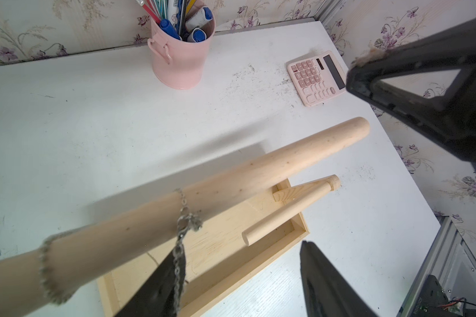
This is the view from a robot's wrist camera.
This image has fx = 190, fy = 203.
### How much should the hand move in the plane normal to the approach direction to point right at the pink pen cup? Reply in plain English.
The move is 10.3 cm to the left and 6.4 cm up.

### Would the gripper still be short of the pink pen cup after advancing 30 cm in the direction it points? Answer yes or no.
No

